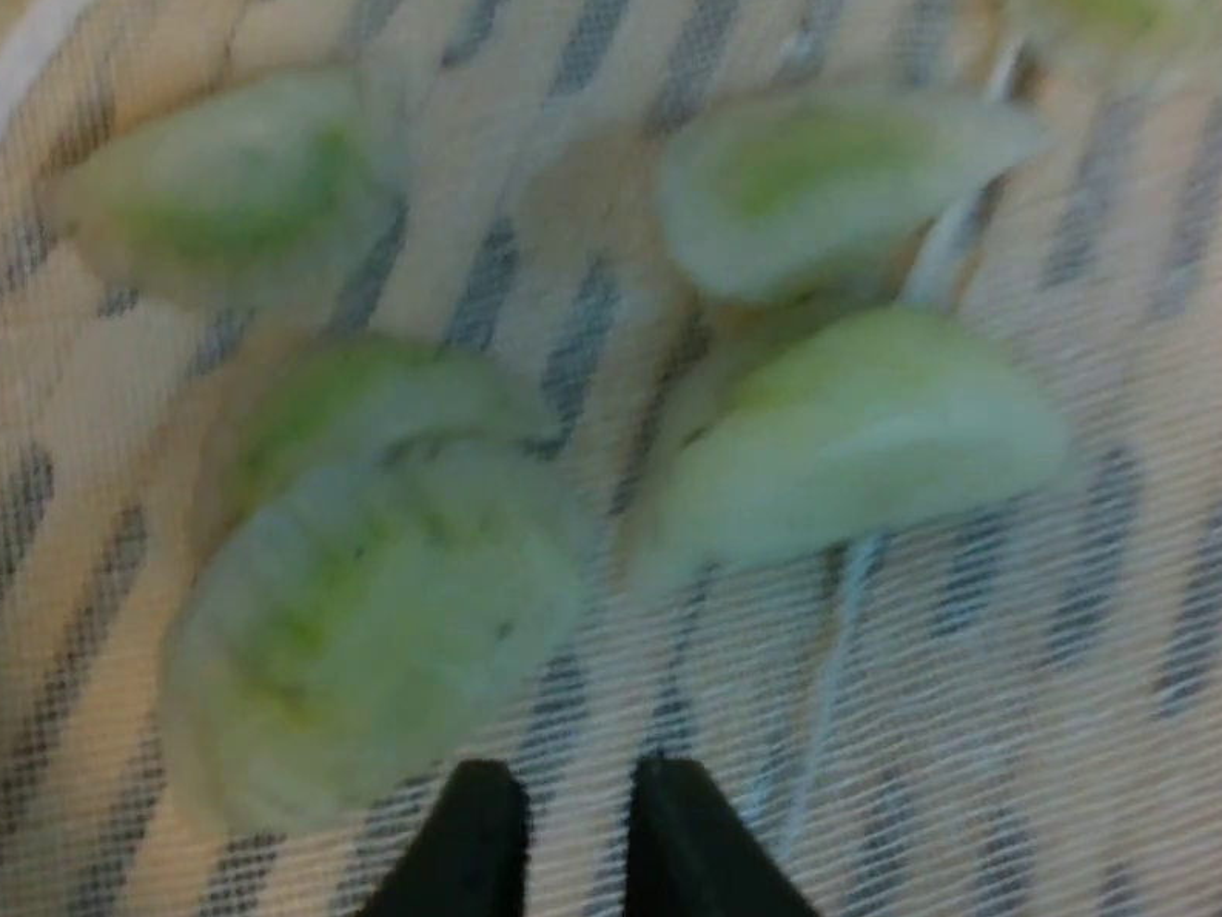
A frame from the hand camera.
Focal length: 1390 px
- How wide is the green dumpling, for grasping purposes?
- Close to 3.5 centimetres.
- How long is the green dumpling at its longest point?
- It's 5.7 centimetres long.
